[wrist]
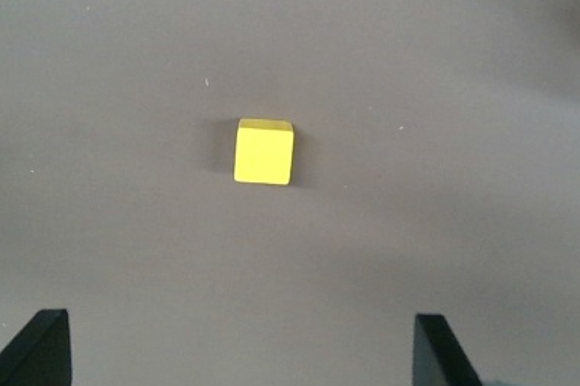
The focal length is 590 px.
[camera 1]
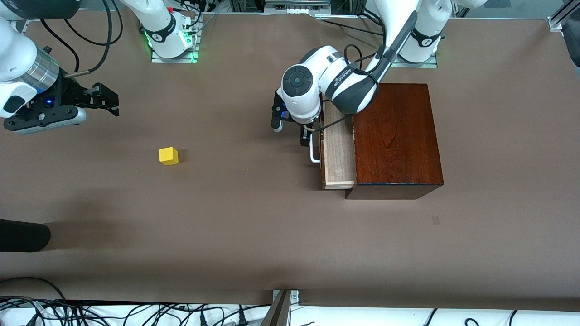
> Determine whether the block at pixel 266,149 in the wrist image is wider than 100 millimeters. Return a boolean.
False
